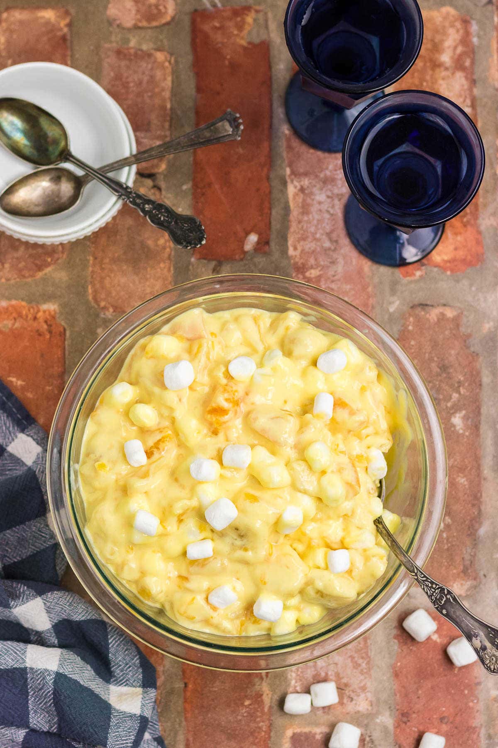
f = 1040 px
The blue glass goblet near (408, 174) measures 0.082 metres across.
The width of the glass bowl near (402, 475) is 0.236 metres.
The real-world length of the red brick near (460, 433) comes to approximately 0.184 metres.
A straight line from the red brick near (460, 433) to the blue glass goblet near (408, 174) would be 0.170 metres long.
